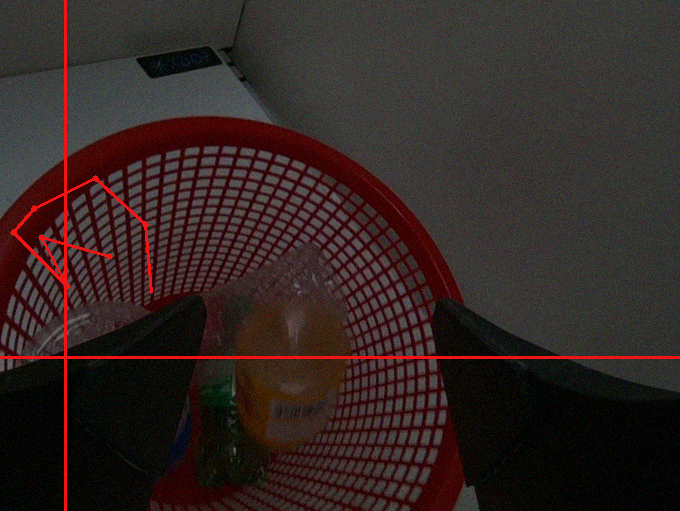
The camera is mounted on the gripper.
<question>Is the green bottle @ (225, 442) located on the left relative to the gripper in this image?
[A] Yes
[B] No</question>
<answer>A</answer>
